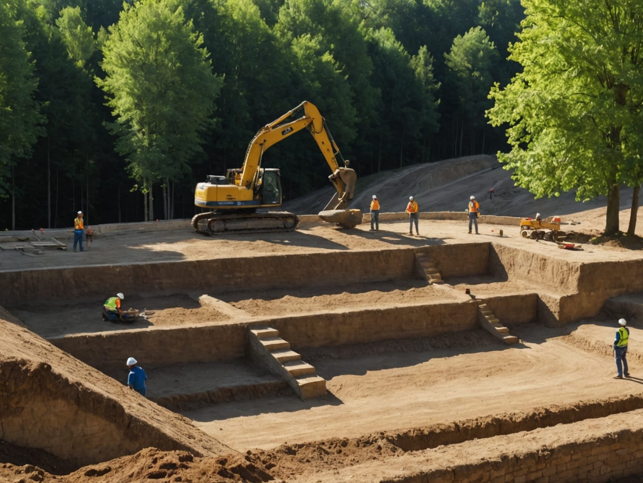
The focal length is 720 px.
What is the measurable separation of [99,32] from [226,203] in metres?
31.2

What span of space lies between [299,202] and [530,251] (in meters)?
29.7

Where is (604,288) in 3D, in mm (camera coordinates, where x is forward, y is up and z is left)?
(22619, -1487, -9018)

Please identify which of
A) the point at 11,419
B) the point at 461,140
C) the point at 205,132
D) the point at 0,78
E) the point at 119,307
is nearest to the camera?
the point at 11,419

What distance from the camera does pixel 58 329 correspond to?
59.4 ft

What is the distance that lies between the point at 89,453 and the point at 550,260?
16714mm

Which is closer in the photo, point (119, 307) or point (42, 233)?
point (119, 307)

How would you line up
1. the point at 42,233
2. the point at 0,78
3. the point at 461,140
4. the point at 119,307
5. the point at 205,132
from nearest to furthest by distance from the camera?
1. the point at 119,307
2. the point at 42,233
3. the point at 0,78
4. the point at 205,132
5. the point at 461,140

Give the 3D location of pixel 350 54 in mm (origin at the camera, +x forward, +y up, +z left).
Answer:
(59108, 15362, -2402)

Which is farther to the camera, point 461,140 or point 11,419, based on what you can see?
point 461,140

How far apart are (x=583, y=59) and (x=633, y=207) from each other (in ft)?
20.2

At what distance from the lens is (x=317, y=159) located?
57.0 metres

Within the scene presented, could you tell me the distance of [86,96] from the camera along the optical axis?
152ft

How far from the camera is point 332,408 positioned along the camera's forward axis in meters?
16.0

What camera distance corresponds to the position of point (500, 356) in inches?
783

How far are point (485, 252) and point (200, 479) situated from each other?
1864 centimetres

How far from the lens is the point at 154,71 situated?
1456 inches

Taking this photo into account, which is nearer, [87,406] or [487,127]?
[87,406]

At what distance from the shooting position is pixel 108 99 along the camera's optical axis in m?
44.0

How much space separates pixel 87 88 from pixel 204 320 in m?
31.3

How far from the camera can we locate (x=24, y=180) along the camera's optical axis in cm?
4460

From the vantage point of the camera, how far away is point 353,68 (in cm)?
5913

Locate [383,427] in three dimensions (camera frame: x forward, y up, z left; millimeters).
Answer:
(14597, -3766, -1266)
